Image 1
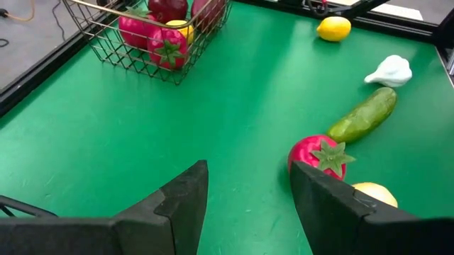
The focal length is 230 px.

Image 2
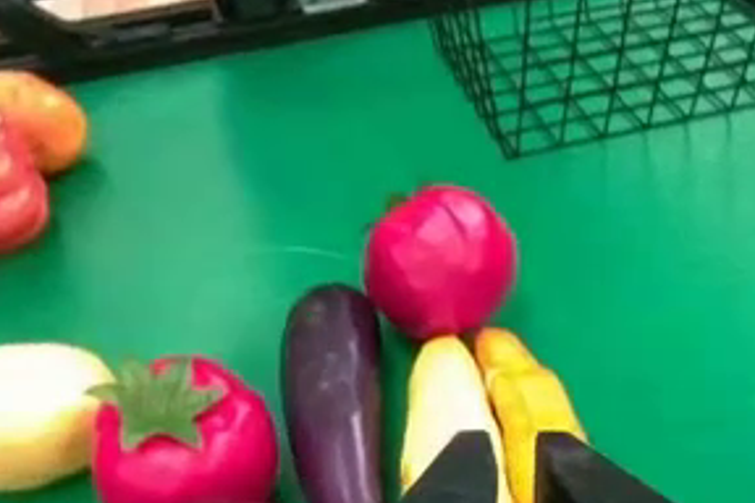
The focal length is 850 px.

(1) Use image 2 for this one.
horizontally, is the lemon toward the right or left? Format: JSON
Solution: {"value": "left"}
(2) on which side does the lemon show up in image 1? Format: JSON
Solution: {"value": "right"}
